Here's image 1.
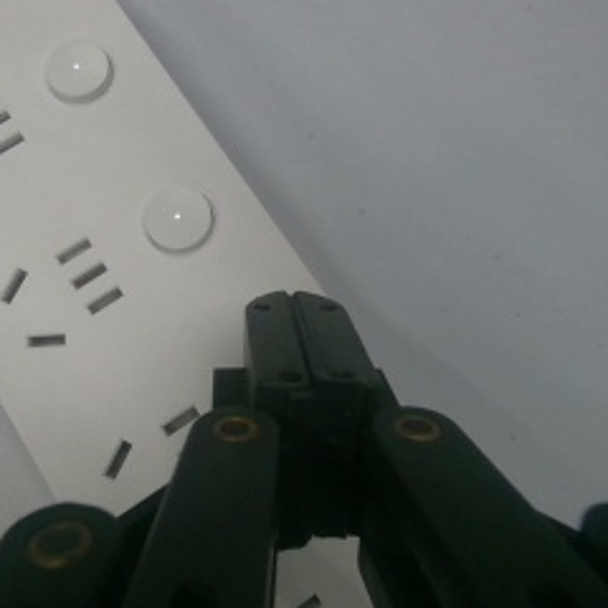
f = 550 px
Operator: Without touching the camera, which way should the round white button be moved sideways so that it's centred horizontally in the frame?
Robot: Right
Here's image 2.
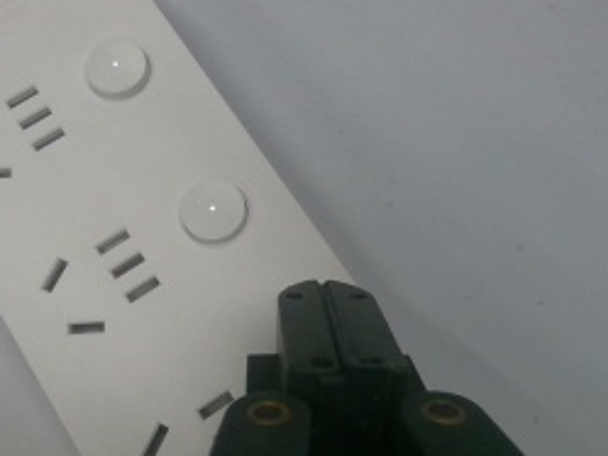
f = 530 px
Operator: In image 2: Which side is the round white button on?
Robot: Left
